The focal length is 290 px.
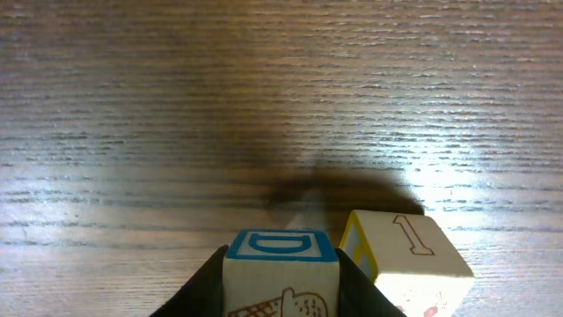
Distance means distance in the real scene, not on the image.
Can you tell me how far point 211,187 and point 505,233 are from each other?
0.122m

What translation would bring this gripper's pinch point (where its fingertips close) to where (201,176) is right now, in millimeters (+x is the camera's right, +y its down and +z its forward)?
(-26, -28, 4)

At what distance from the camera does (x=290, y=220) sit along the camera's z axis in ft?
0.360

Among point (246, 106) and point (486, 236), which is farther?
point (486, 236)

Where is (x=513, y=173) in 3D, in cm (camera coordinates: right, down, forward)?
(8.7, 0.6, 10.5)

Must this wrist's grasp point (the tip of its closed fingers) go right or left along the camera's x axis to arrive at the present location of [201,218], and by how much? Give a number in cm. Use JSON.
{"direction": "left", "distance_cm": 2.9}

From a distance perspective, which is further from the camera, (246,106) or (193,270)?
(193,270)

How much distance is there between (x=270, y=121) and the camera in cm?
9.1

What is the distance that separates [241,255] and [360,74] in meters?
0.062

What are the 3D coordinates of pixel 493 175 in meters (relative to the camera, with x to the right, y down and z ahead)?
(0.080, 0.007, 0.105)

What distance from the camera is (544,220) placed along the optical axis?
11.7 centimetres

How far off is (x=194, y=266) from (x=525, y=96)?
5.30 inches

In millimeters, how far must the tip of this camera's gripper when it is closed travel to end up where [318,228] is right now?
25

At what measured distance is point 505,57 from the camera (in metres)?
0.085

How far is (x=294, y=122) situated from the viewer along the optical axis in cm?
9.1

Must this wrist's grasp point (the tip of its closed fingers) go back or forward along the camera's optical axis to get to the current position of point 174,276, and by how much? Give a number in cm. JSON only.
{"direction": "forward", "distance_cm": 2.7}

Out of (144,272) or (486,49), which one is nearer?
(486,49)

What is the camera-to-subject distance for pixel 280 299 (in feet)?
0.245

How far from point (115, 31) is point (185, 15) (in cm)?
2.0

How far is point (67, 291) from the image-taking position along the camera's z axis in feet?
0.402

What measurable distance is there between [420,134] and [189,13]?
3.15 inches

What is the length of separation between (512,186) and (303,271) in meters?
0.091

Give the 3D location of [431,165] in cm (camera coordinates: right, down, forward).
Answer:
(5.4, 0.3, 10.1)

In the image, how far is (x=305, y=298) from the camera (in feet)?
0.245

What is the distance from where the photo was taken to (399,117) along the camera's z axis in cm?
9.2
